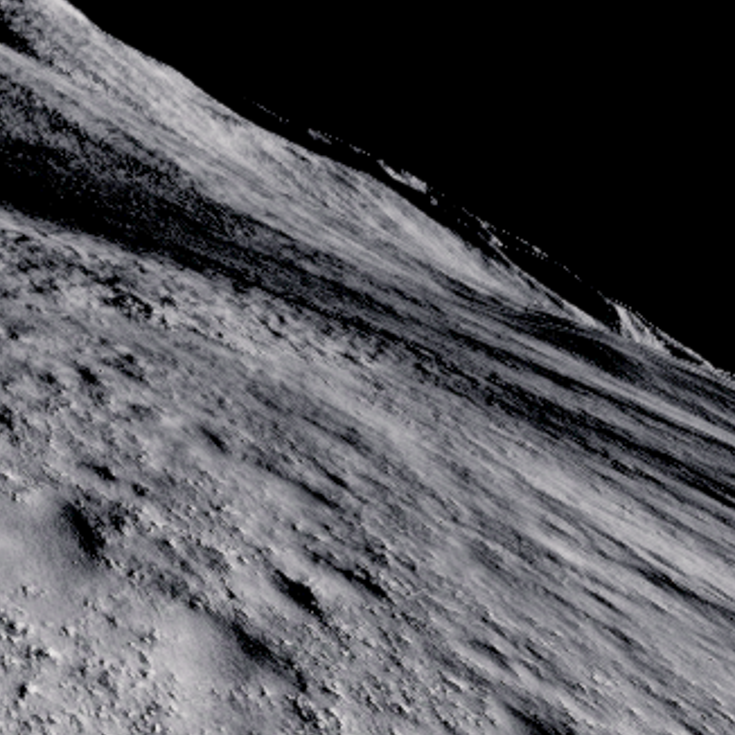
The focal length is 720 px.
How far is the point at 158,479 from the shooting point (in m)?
7.55

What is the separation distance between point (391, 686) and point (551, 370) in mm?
48424

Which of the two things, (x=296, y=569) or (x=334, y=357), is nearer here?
(x=296, y=569)

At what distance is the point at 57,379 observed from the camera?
31.1 feet

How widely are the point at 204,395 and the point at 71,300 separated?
565 cm

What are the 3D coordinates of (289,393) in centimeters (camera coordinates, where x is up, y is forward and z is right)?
(-55, 1562, -171)

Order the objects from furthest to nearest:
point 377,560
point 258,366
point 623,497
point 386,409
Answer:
point 623,497 → point 386,409 → point 258,366 → point 377,560

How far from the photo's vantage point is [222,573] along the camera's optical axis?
6.13 m

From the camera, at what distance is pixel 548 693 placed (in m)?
6.68

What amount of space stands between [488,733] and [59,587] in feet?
10.8

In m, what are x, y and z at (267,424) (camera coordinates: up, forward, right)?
(-0.94, 11.97, -1.68)

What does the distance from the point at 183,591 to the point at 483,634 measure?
3.24 m

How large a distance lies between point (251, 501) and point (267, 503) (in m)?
0.23

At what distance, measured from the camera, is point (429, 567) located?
8581 mm

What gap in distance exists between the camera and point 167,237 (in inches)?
2015

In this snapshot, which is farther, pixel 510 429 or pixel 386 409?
pixel 510 429

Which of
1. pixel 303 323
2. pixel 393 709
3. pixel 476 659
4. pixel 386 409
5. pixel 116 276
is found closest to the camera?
pixel 393 709

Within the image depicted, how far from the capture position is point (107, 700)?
4043 mm

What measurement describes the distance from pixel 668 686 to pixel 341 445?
6.32m

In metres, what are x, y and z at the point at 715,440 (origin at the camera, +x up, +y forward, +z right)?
(-4.39, 44.84, 21.05)

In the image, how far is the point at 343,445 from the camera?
13.0 metres

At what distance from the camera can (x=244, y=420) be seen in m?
11.6
